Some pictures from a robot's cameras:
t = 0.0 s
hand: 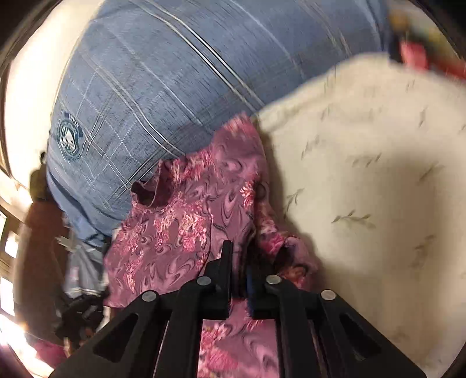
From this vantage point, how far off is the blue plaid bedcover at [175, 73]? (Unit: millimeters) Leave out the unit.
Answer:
175
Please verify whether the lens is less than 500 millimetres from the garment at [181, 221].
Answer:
Yes.
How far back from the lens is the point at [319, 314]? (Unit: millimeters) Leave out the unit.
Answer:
61
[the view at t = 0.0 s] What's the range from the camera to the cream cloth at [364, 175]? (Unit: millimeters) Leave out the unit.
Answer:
103
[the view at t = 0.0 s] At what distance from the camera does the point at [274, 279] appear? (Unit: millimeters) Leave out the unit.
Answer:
80
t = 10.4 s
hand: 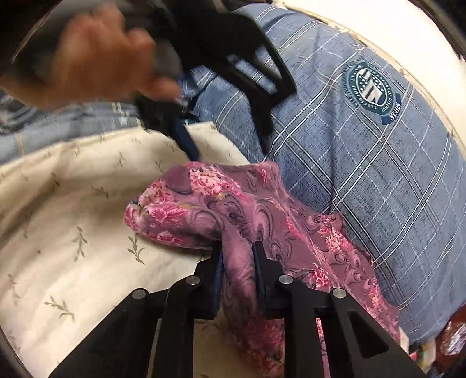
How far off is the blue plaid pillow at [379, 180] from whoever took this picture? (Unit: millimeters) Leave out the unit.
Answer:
219
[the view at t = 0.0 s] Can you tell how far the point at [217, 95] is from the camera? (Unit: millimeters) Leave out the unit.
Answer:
198
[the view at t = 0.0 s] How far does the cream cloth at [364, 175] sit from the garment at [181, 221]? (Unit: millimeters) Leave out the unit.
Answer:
216
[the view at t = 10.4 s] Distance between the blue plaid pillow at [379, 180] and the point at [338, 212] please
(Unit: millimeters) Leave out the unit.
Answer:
91
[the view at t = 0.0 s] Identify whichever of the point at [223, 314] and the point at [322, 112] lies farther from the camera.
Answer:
point at [322, 112]
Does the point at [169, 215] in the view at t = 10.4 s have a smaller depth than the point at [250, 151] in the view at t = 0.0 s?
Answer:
Yes.
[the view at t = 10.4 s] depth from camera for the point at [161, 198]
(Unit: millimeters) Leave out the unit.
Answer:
116
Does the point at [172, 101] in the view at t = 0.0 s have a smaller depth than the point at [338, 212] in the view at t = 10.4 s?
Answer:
Yes.
